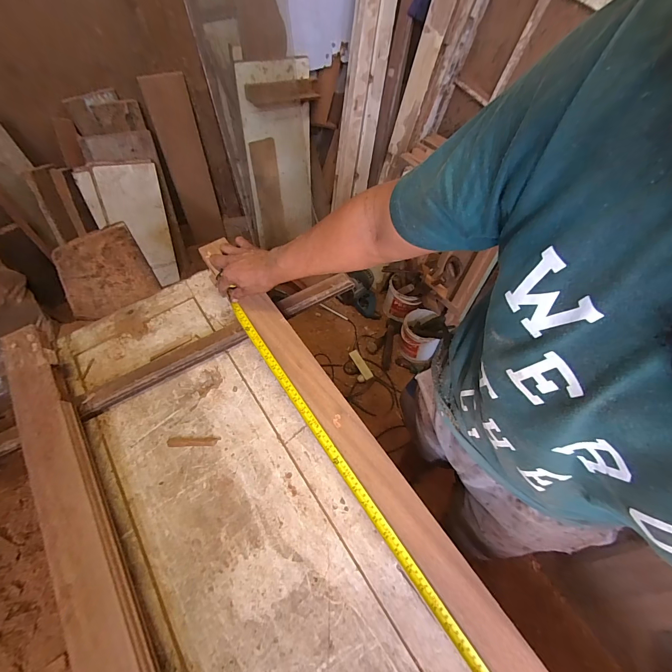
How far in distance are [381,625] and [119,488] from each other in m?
0.480

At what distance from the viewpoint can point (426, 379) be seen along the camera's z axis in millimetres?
635

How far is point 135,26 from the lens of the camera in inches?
46.13

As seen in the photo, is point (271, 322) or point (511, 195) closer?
point (511, 195)

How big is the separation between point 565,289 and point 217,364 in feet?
2.058

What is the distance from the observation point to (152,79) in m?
1.307

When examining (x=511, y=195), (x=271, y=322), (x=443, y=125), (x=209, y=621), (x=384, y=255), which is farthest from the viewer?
(x=443, y=125)

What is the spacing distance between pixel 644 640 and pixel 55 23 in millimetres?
2689

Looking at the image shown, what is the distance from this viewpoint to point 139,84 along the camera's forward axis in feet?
4.264

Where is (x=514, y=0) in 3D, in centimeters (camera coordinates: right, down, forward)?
(65.8, -123.8, 121.4)

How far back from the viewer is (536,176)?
0.646 feet

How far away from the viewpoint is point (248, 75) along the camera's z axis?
1373 millimetres

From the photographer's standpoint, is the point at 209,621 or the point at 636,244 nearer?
the point at 636,244

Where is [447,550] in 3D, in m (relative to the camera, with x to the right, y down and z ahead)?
(0.161, 0.310, 0.477)

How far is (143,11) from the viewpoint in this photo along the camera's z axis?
3.790ft

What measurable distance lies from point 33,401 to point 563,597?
156.6 centimetres

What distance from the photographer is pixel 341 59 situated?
1606 millimetres

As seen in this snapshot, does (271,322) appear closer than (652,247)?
No

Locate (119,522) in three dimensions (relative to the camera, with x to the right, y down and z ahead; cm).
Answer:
(-35.7, 30.8, 54.3)

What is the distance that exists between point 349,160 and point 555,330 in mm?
1656

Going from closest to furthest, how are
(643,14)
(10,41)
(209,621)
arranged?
(643,14) < (209,621) < (10,41)

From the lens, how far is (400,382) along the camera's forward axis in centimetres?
151.3

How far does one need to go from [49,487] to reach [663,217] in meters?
0.748
